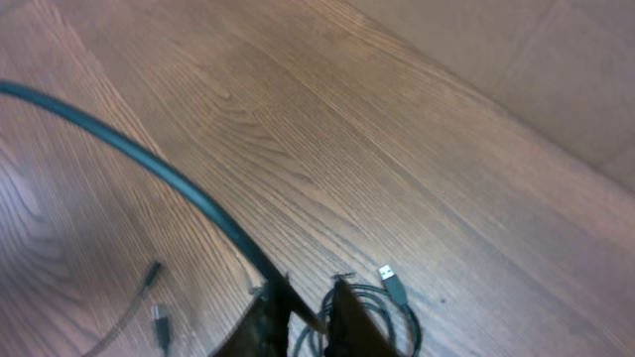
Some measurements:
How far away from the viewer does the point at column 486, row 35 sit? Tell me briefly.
The point at column 486, row 35 has a depth from the camera of 0.378 m.
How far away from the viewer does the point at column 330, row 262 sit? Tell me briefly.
The point at column 330, row 262 has a depth from the camera of 0.348 m.
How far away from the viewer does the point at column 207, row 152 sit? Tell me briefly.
The point at column 207, row 152 has a depth from the camera of 0.423 m.
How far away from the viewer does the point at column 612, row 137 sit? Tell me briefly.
The point at column 612, row 137 has a depth from the camera of 0.338 m.
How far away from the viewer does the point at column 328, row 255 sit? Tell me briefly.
The point at column 328, row 255 has a depth from the camera of 0.351 m.
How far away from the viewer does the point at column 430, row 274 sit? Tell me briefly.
The point at column 430, row 274 has a depth from the camera of 0.335 m.
